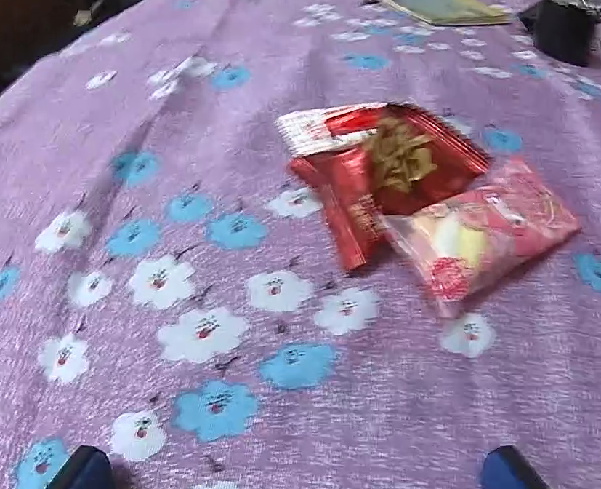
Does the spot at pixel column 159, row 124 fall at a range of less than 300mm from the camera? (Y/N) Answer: Y
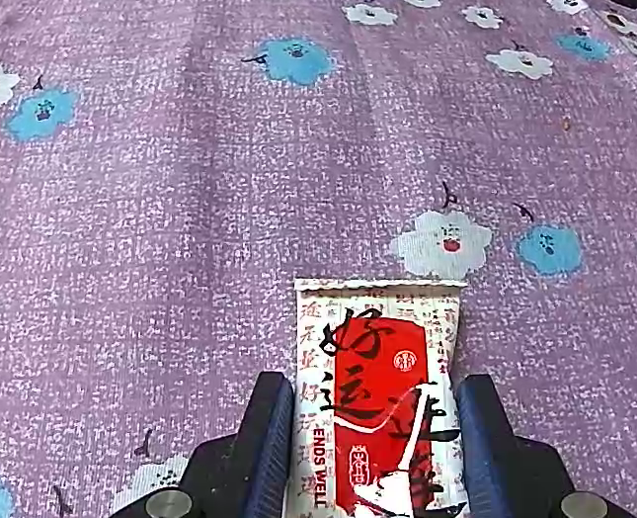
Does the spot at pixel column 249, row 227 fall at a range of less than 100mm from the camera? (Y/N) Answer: N
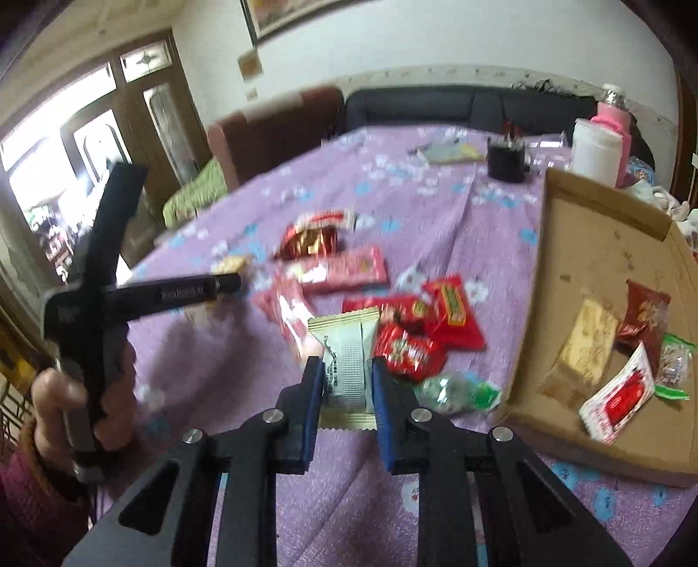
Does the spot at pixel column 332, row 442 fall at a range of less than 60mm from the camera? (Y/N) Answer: N
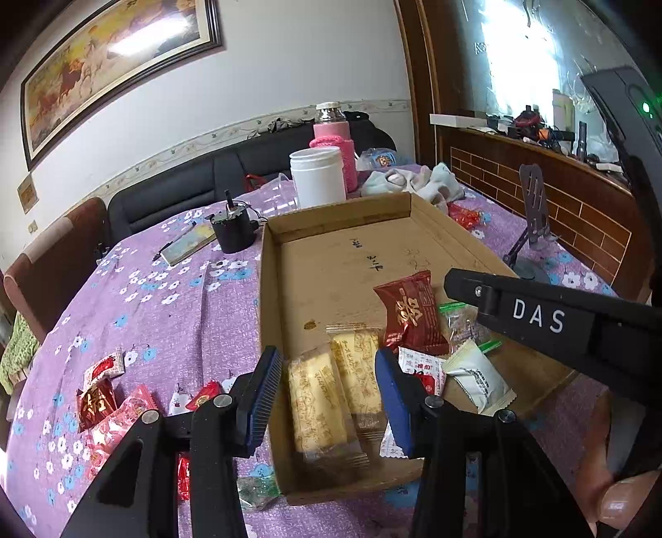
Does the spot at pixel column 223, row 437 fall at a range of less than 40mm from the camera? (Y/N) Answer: N
